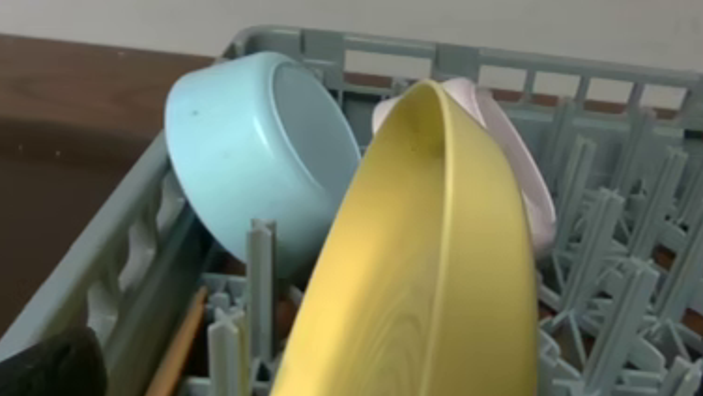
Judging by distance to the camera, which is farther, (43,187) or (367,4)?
(367,4)

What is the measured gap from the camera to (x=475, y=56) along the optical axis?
41.1cm

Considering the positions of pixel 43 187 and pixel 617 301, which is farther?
pixel 43 187

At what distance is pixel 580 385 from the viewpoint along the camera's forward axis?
0.287 meters

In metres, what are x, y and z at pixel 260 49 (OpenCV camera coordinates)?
(-0.060, -0.101, 0.411)

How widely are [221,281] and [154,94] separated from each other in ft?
0.872

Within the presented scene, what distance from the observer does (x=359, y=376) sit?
20.5 cm

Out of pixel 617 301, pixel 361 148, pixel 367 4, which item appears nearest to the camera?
pixel 617 301

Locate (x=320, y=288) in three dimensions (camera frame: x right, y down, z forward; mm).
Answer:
(-11, 33, 231)

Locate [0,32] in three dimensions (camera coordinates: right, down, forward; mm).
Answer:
(-347, -166, 619)

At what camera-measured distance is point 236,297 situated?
1.051 ft

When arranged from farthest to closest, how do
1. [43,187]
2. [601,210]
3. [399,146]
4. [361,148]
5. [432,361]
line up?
1. [361,148]
2. [43,187]
3. [601,210]
4. [399,146]
5. [432,361]

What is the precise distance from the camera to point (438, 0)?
56.3 centimetres

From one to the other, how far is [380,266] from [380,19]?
415 mm

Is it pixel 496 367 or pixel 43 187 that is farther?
pixel 43 187

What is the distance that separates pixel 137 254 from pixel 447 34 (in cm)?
40.8

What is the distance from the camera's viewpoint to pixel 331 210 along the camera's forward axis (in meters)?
0.289

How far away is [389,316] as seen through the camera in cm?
19.8

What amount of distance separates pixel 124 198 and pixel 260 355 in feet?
0.316

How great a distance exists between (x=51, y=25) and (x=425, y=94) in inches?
22.94

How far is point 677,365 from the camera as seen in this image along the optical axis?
0.665ft

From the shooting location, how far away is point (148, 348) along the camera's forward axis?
0.889 ft

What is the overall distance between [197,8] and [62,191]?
0.255 m
